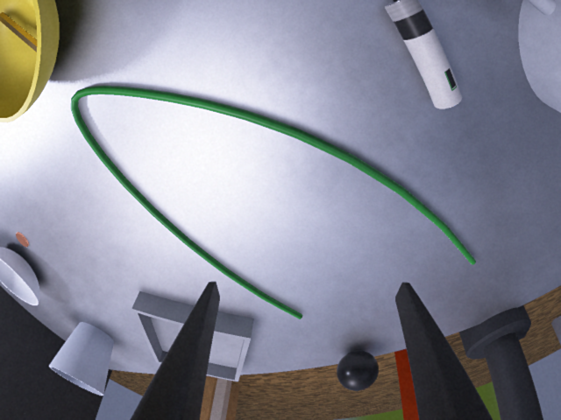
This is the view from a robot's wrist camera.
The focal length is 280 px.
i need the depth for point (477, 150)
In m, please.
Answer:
0.122 m
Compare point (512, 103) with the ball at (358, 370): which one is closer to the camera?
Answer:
point (512, 103)
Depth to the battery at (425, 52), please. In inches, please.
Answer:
3.4 in
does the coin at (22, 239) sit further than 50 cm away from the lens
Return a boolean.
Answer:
false
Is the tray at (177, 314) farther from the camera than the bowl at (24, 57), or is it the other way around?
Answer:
the tray
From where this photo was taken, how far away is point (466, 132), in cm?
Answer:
11.7 cm
